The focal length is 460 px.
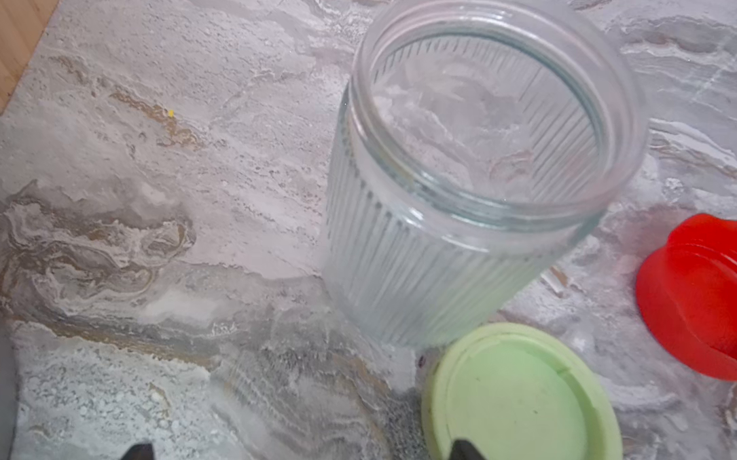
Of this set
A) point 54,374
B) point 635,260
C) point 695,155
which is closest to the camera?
point 54,374

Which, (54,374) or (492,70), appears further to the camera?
(54,374)

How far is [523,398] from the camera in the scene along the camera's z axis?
22.3 centimetres

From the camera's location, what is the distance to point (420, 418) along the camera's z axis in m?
0.217

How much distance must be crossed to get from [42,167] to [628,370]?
1.057ft

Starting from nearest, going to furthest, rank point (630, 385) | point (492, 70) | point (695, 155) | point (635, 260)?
point (492, 70) → point (630, 385) → point (635, 260) → point (695, 155)

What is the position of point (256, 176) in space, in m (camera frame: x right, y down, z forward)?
(-0.066, -0.029, 0.254)

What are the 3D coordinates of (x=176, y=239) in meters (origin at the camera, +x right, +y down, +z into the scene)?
(-0.103, 0.004, 0.230)

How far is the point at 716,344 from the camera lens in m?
0.255

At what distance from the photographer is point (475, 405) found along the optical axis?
21.6 cm

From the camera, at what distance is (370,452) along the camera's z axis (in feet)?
0.679

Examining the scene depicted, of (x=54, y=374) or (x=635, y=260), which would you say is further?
(x=635, y=260)

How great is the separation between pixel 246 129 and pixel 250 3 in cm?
10.7

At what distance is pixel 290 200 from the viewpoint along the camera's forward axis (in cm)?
25.2

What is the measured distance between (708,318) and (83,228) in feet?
1.055

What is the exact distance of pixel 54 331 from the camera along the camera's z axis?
0.655 feet

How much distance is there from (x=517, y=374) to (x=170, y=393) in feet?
0.521

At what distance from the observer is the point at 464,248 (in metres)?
0.119

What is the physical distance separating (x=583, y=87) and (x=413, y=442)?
15.1cm

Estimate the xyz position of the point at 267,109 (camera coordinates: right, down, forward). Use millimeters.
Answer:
(-64, -71, 276)

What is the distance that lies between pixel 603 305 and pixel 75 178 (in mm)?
290

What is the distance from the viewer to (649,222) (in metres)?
0.287

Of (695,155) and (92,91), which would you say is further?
(695,155)
